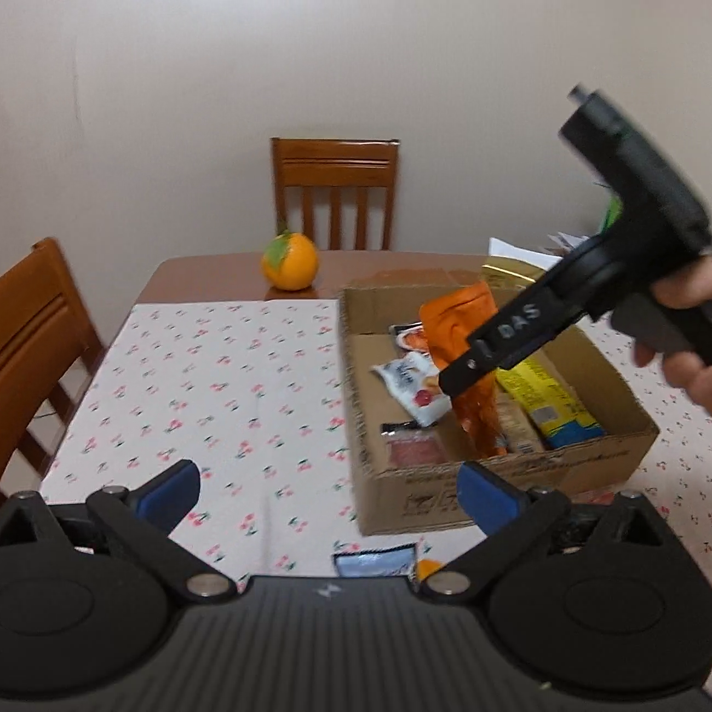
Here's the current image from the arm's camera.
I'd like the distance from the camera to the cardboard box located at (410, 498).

246 millimetres

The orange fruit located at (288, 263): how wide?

76 millimetres

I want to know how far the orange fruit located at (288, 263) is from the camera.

523 millimetres

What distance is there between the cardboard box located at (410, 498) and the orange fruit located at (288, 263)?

368 millimetres

